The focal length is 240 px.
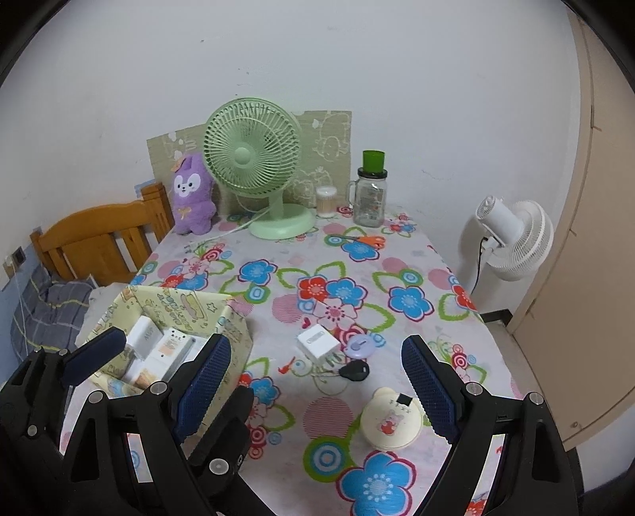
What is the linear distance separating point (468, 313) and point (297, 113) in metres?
0.602

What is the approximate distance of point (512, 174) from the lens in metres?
0.624

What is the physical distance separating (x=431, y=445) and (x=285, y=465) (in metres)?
0.163

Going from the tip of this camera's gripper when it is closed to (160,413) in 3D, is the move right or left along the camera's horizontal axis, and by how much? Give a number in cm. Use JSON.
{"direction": "left", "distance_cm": 5.0}

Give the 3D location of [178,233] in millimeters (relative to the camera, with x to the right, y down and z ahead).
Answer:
(-385, -109, 607)

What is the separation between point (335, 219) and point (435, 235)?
401 millimetres

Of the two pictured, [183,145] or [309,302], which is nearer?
[309,302]

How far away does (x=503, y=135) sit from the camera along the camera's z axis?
54.0cm

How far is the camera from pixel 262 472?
0.192m

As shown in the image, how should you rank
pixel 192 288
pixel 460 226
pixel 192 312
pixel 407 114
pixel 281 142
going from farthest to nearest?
1. pixel 460 226
2. pixel 407 114
3. pixel 192 288
4. pixel 281 142
5. pixel 192 312

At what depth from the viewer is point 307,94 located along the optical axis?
0.504 metres

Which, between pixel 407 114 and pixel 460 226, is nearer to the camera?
pixel 407 114

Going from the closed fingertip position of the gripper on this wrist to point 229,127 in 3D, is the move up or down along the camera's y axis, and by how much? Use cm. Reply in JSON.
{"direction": "up", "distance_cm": 30.7}

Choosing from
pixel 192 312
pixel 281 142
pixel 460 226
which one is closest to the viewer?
pixel 192 312

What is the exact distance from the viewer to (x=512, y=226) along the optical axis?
55.1 centimetres

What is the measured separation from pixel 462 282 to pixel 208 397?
109.3 cm

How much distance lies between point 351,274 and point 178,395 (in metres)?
0.403

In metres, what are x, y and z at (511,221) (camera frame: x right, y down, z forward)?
(0.589, -0.151, 0.548)

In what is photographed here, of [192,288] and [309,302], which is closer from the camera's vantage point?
[309,302]

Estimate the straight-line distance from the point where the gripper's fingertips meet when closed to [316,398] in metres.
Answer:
0.181

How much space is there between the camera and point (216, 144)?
0.404m

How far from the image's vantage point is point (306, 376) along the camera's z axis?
0.292 meters

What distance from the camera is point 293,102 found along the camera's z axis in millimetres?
517

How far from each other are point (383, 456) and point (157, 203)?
2.584 feet

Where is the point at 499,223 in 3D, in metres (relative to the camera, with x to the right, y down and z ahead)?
(0.543, -0.143, 0.563)

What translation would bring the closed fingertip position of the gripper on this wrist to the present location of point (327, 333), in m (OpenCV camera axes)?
(0.015, 0.045, 0.189)

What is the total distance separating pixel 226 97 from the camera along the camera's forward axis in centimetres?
48.8
